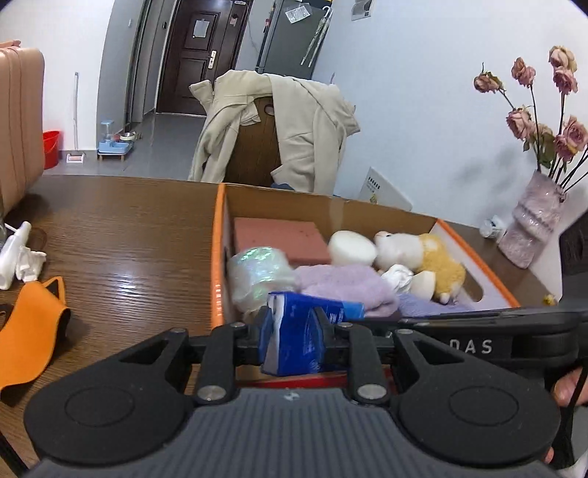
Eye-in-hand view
From this vantage point, how far off is the coat-draped wooden chair at (253, 154)? (in centimetres) Don't use digits.
Answer:
ninety-one centimetres
how far away is the blue tissue pack at (294, 338) from the camera in this shot
(in centimetres) Don't use digits.
Answer:
fourteen centimetres
The dark door at (191, 55) is less than 200 centimetres from camera, true?
Answer:
nope
Camera distance of the spot at (364, 70)? (in centimetres) Don't use digits.
Answer:
one hundred forty-nine centimetres
camera-to-table at (121, 257) minus camera-to-spot at (294, 370)? (in centimetres) Don't use digits.
Answer:
eleven centimetres
Could you tell me how far apart the dark door at (191, 55) and the blue tissue pack at (294, 338) really are? (in centimetres) Don't use digits.
Answer:
four hundred sixty-two centimetres
Are the camera and the spot at (408, 77) less than 90 centimetres apart?
Answer:
nope
